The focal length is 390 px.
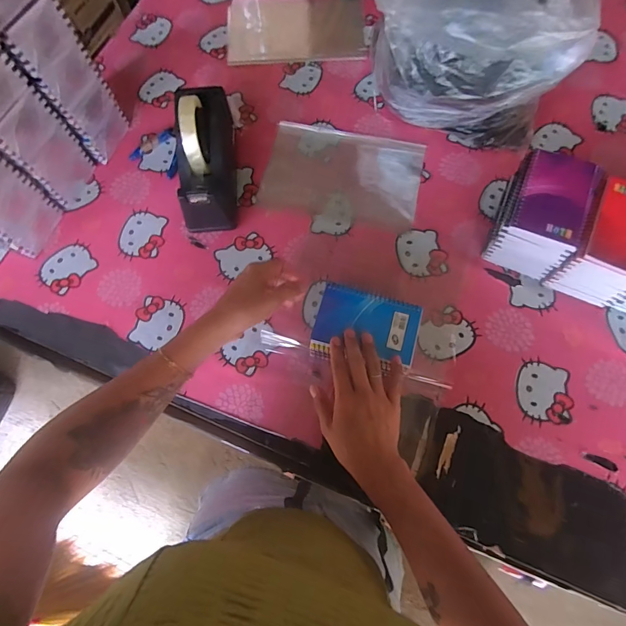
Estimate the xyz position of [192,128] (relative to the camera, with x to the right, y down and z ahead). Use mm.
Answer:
(-168, -257, 541)

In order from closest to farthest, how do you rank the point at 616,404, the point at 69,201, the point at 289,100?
the point at 616,404, the point at 69,201, the point at 289,100

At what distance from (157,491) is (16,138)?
4.008 feet

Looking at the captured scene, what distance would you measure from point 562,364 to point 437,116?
16.42 inches

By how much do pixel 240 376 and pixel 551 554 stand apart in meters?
0.451

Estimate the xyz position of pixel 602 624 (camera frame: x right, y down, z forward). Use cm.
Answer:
(90.5, 97.4, 121.4)

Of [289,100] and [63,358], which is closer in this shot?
[63,358]

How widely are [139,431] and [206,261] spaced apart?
0.289 m

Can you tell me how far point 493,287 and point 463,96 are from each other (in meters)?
0.278

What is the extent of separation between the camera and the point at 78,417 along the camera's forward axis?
365 millimetres

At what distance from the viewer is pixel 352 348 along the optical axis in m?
0.484

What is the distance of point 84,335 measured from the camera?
1.893ft

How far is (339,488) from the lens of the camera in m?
0.504

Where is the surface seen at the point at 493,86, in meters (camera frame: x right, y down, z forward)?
(0.256, -0.321, 0.551)

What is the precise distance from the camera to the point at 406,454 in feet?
1.684

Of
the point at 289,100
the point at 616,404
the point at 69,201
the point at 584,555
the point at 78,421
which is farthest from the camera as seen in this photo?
the point at 289,100

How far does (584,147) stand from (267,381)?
65.7 centimetres

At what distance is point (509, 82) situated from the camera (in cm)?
54.6

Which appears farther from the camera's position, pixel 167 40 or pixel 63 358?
pixel 167 40

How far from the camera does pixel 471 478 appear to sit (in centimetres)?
50.5

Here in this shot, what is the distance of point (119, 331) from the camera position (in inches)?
22.64

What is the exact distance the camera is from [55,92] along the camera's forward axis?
542 millimetres

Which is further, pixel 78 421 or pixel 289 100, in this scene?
pixel 289 100
